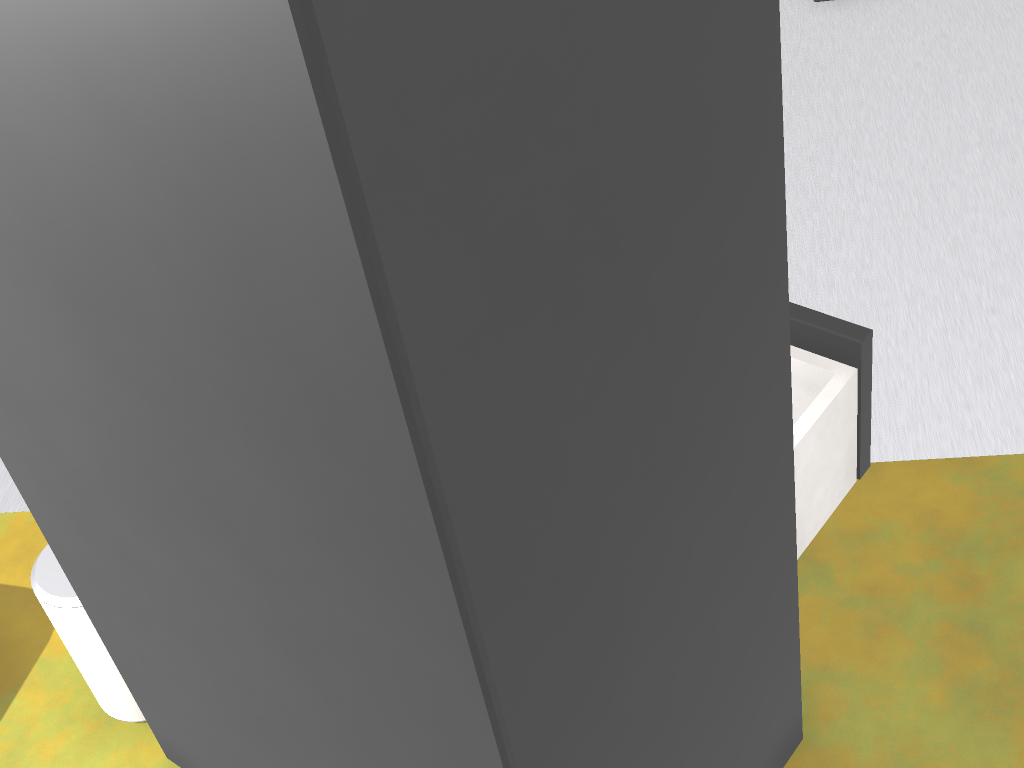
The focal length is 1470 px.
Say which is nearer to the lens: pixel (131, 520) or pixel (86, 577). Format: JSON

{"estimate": "pixel (131, 520)"}

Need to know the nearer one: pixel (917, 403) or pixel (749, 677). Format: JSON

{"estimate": "pixel (749, 677)"}

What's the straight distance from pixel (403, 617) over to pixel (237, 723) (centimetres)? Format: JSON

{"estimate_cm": 25.8}

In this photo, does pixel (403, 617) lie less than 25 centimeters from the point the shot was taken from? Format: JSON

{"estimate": false}

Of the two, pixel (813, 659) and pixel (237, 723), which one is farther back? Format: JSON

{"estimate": "pixel (813, 659)"}

